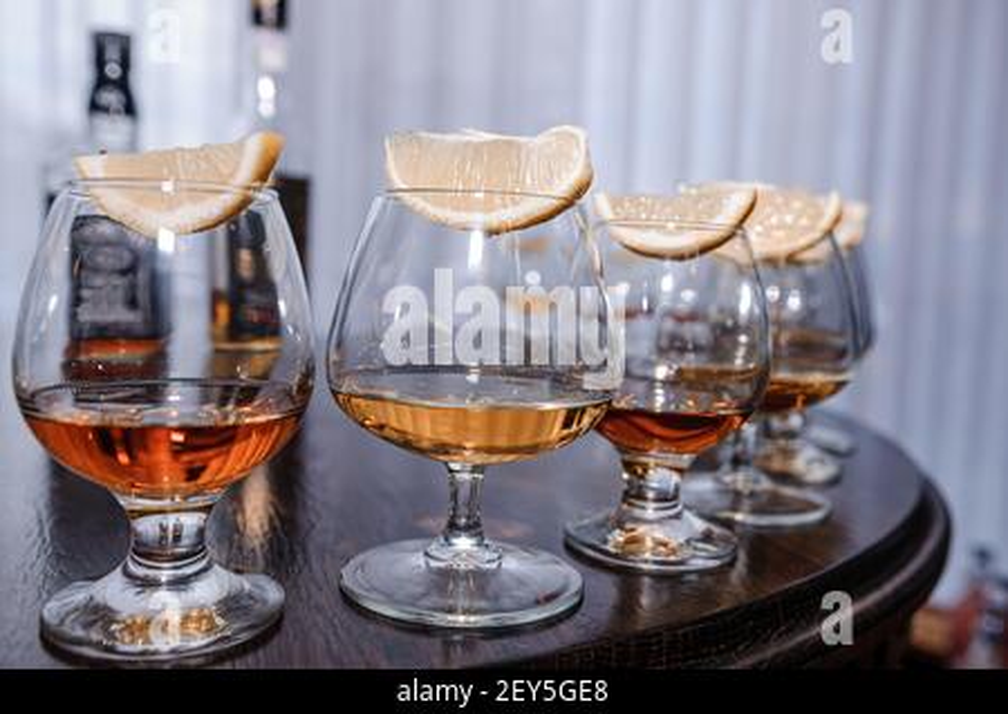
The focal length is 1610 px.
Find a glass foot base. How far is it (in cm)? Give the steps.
Location: (462, 587)
Endpoints: (341, 583), (581, 592)
Apparent size = √((581 - 341)² + (592 - 583)²) = 240 px
Actual size ≈ 6.6 cm
Depth = focal length · actual size / apparent size = 1610 · 6.6 / 240 = 44.3 cm
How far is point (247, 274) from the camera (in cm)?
43.2
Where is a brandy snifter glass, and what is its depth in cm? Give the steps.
Location: (162, 401)
Endpoints: (162, 656), (166, 182)
Apparent size = √((166 - 162)² + (656 - 182)²) = 474 px
Actual size ≈ 12.5 cm
Depth = focal length · actual size / apparent size = 1610 · 12.5 / 474 = 42.5 cm
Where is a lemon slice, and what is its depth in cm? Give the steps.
Location: (173, 184)
Endpoints: (92, 195), (272, 168)
Apparent size = √((272 - 92)² + (195 - 168)²) = 182 px
Actual size ≈ 4.8 cm
Depth = focal length · actual size / apparent size = 1610 · 4.8 / 182 = 42.5 cm
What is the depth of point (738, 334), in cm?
53.3
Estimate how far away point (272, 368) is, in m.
0.439
